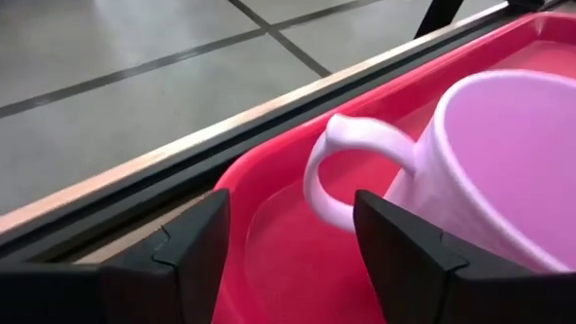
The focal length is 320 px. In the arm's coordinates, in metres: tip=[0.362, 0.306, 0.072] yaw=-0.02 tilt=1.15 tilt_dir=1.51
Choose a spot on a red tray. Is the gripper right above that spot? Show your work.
Red tray: at (295, 281)
Spot straight below the gripper: (279, 280)
Gap right in the picture ≈ 0.008 m
Gap up in the picture ≈ 0.000 m
Picture right, in the arm's axes = (cos(yaw), sin(yaw)) = (cos(-0.02), sin(-0.02)) = (1.000, -0.020)
Picture up, in the arm's axes = (-sin(yaw), cos(yaw)) = (0.020, 1.000)
Move = gap right × picture right + gap up × picture up = 0.008 × (1.000, -0.020) + 0.000 × (0.020, 1.000) = (0.008, 0.000) m
New position = tip + move = (0.362, 0.306) + (0.008, 0.000) = (0.370, 0.306) m
Length of the move = √(0.008² + 0.000²) = 0.008 m
Lined up (within 0.02 m)? 0.008 < 0.02, so yes
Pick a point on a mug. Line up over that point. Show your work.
Mug: at (485, 181)
Spot straight below the gripper: (279, 280)
Gap right in the picture ≈ 0.082 m
Gap up in the picture ≈ 0.021 m
Picture right, in the arm's axes = (cos(yaw), sin(yaw)) = (cos(-0.02), sin(-0.02)) = (1.000, -0.020)
Picture up, in the arm's axes = (-sin(yaw), cos(yaw)) = (0.020, 1.000)
Move = gap right × picture right + gap up × picture up = 0.082 × (1.000, -0.020) + 0.021 × (0.020, 1.000) = (0.082, 0.019) m
New position = tip + move = (0.362, 0.306) + (0.082, 0.019) = (0.444, 0.325) m
Length of the move = √(0.082² + 0.019²) = 0.084 m
Lined up before moving (within 0.02 m)? 0.084 ≥ 0.02, so no
